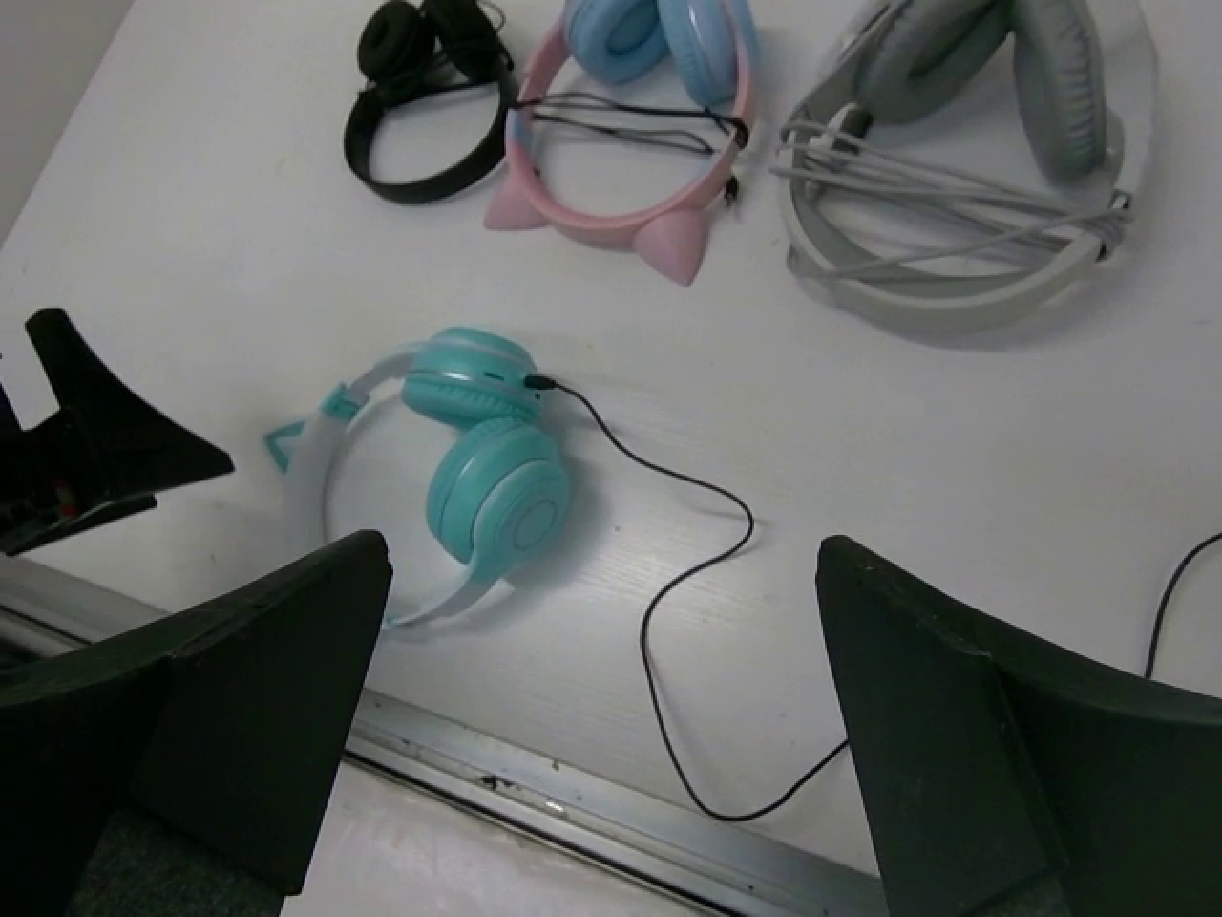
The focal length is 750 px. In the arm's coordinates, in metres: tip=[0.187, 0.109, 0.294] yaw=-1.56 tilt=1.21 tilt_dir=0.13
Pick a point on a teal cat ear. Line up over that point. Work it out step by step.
Teal cat ear: at (277, 440)
Spot straight below the gripper: (778, 645)
Gap right in the picture ≈ -0.336 m
Gap up in the picture ≈ 0.144 m
Picture right, in the arm's axes = (cos(yaw), sin(yaw)) = (cos(-1.56), sin(-1.56)) = (0.011, -1.000)
Picture up, in the arm's axes = (-sin(yaw), cos(yaw)) = (1.000, 0.011)
Move = gap right × picture right + gap up × picture up = -0.336 × (0.011, -1.000) + 0.144 × (1.000, 0.011) = (0.140, 0.338) m
Goal = tip + move = (0.187, 0.109) + (0.140, 0.338) = (0.327, 0.447) m
Distance to move = √(0.140² + 0.338²) = 0.366 m
Lined up before the move (within 0.02 m)? 0.366 ≥ 0.02, so no
